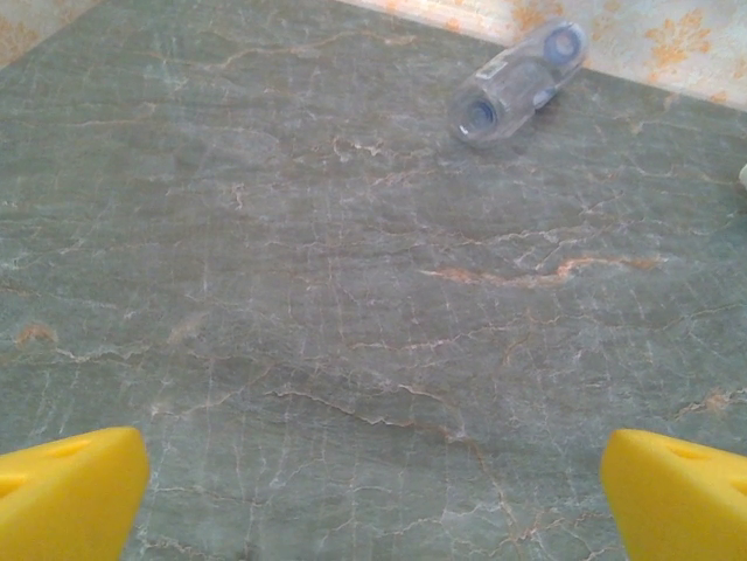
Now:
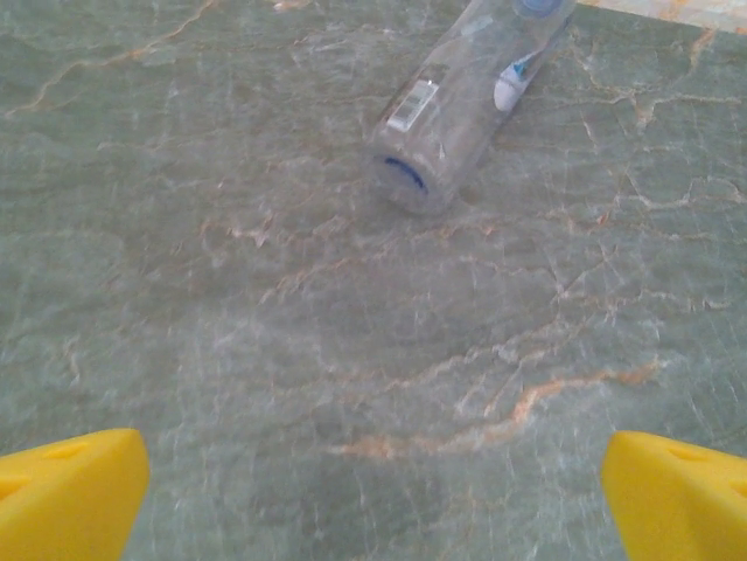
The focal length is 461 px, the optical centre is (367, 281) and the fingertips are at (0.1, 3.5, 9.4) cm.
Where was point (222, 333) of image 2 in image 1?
[346, 196]
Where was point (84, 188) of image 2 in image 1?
[253, 109]
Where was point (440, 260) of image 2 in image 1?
[500, 180]
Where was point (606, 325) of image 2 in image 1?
[620, 232]
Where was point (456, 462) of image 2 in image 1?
[517, 293]
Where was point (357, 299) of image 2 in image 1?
[442, 192]
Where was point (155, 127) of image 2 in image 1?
[304, 87]
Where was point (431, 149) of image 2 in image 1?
[503, 92]
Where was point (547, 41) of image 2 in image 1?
[567, 79]
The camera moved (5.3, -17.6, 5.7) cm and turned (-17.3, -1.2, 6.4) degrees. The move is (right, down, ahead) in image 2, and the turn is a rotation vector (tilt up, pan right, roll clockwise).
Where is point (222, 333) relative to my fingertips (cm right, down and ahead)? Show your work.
Same point in image 1: (346, 196)
Lens distortion: small
Corrected for the turn = (346, 196) rotated by (17.3, 1.2, -6.4) degrees = (335, 42)
Parallax in y = 42 − 333 = -291 px
Pixels from centre = 42 − 281 = -239 px
Depth = (focal length × move down − pixels from centre × move ahead) / parallax = (461 × (-17.6) − (-239) × 5.7) / (-291) = (-8113.6 − (-1362.3)) / (-291) = -6751.3 / (-291) = 23.2 cm
Right of the camera = (x − centre x) × depth / focal length = (222 − 367) × 23.2 / 461 = -7.3 cm
Down from the camera = (y − centre y) × depth / focal length = (333 − 281) × 23.2 / 461 = 2.6 cm
Offset = (right, down, depth) − fingertips = (-7.3, 2.6, 23.2) − (0.1, 3.5, 9.4) = (-7.4, -0.9, 13.8) cm
Between the fingers? no
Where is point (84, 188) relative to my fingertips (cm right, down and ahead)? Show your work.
Same point in image 1: (253, 109)
Lens distortion: small
Corrected for the turn = (253, 109) rotated by (17.3, 1.2, -6.4) degrees = (214, -57)
Parallax in y = -57 − 188 = -245 px
Pixels from centre = -57 − 281 = -338 px
Depth = (focal length × move down − pixels from centre × move ahead) / parallax = (461 × (-17.6) − (-338) × 5.7) / (-245) = (-8113.6 − (-1926.6)) / (-245) = -6187 / (-245) = 25.3 cm
Right of the camera ≈ -15.8 cm
Down from the camera ≈ -5.1 cm
Offset = (right, down, depth) − fingertips = (-15.8, -5.1, 25.3) − (0.1, 3.5, 9.4) = (-15.9, -8.6, 15.9) cm
Between the fingers? no
